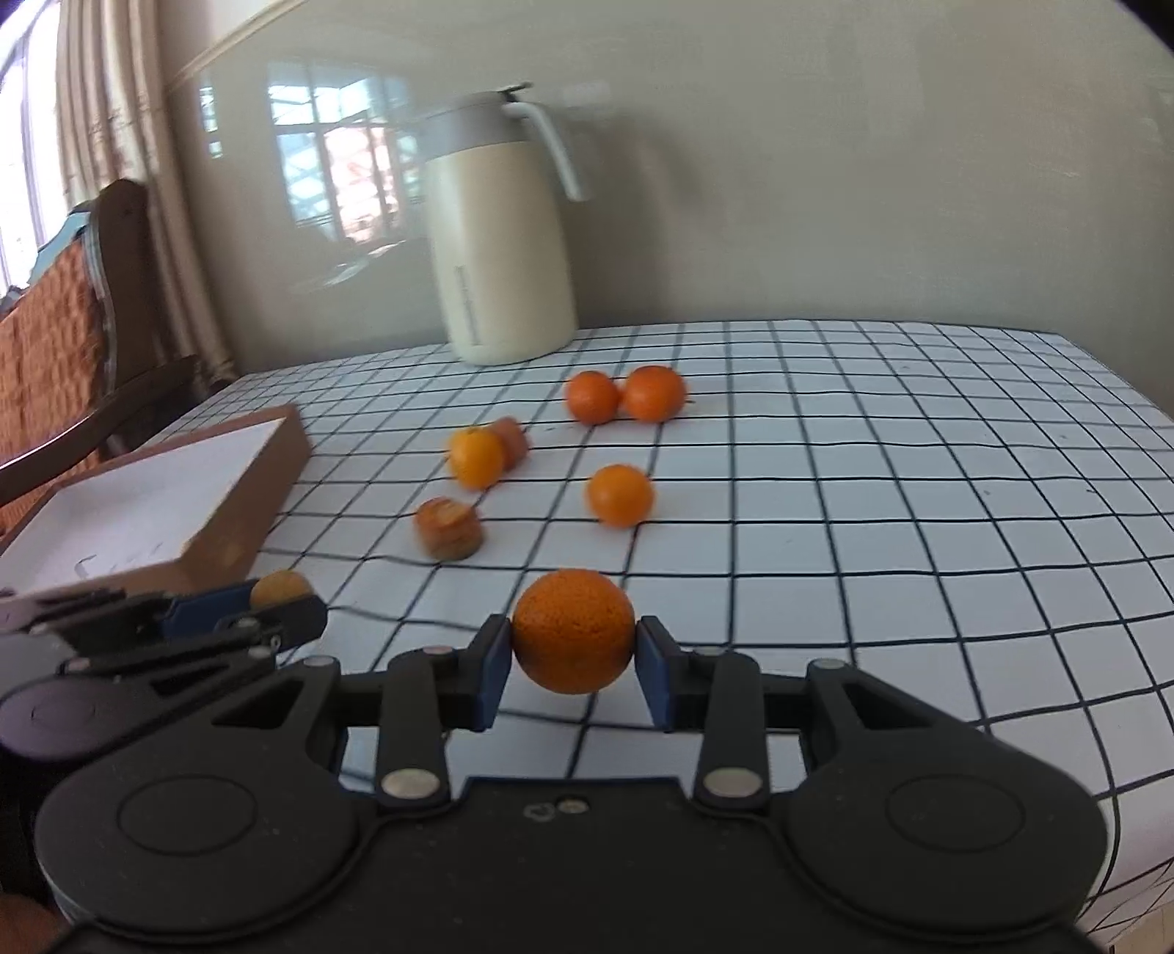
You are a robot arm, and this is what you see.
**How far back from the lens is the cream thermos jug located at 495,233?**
That's 0.462 meters.

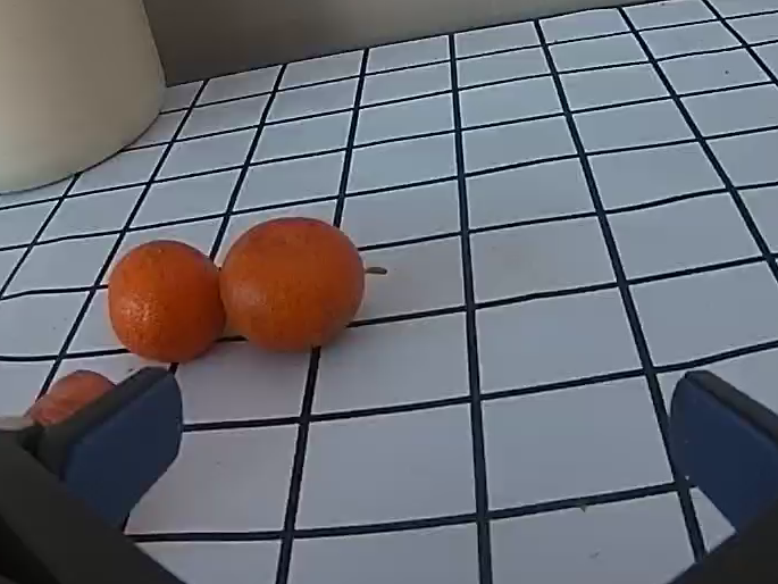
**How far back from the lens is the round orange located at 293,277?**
That's 0.240 meters.

